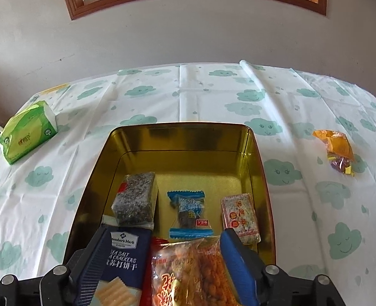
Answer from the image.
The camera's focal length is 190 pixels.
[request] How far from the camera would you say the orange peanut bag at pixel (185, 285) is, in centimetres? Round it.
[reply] 12 centimetres
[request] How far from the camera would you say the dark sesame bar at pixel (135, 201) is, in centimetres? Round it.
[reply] 17 centimetres
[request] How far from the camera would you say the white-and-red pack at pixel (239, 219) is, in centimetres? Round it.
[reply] 17 centimetres
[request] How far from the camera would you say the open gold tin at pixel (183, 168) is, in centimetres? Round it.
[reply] 25 centimetres
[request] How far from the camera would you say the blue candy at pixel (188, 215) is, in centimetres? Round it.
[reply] 18 centimetres
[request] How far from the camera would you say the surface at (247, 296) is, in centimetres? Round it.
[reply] 6 centimetres
